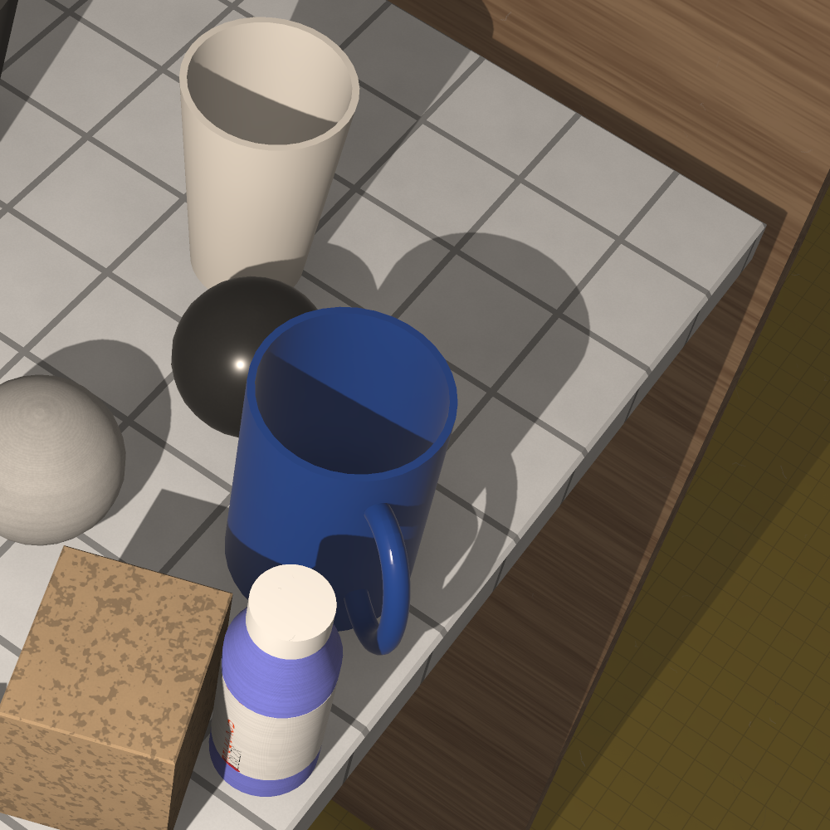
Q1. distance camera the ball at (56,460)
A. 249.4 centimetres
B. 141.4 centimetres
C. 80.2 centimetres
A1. C

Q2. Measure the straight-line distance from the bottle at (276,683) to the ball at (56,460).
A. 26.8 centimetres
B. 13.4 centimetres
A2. B

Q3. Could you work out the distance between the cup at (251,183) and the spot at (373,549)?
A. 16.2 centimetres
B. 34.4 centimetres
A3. A

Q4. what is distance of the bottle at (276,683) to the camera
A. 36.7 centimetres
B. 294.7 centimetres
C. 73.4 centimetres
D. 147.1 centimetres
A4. C

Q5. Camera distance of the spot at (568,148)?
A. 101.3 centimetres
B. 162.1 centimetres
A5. A

